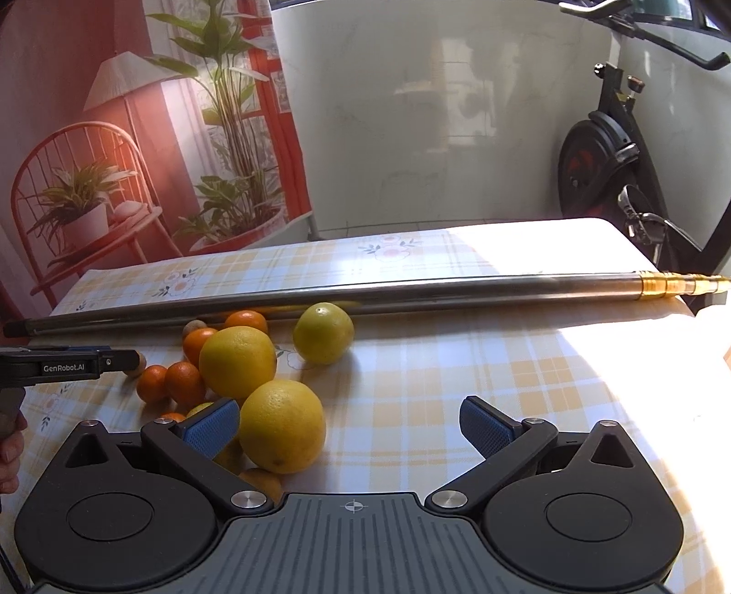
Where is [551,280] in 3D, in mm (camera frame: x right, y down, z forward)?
(177, -34, 263)

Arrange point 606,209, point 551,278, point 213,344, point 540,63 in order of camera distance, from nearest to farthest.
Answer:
1. point 213,344
2. point 551,278
3. point 606,209
4. point 540,63

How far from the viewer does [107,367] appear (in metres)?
0.23

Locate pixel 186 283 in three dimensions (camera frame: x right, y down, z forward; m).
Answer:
(-0.210, -0.046, 0.402)

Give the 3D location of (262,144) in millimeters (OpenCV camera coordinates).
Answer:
(-272, -541, 935)

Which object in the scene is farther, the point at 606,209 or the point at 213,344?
the point at 606,209

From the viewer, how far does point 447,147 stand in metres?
1.17

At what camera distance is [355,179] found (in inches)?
50.51

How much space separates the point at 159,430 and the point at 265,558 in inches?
2.15

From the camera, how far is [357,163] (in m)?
1.24

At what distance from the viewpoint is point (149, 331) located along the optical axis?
0.34 metres

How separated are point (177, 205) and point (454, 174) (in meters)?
1.03

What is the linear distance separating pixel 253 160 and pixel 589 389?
1.03 metres

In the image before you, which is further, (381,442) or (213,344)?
(213,344)

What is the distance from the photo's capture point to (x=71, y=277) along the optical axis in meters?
0.71

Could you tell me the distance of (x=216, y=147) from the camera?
33.32 inches

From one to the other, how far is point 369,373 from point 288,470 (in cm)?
10.0

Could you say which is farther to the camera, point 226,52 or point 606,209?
point 606,209

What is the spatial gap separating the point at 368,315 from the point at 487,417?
20.4 centimetres

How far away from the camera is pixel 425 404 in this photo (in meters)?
0.23

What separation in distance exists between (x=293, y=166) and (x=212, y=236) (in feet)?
1.15

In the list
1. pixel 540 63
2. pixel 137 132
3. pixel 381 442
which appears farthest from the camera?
pixel 540 63

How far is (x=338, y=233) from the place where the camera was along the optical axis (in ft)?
4.61
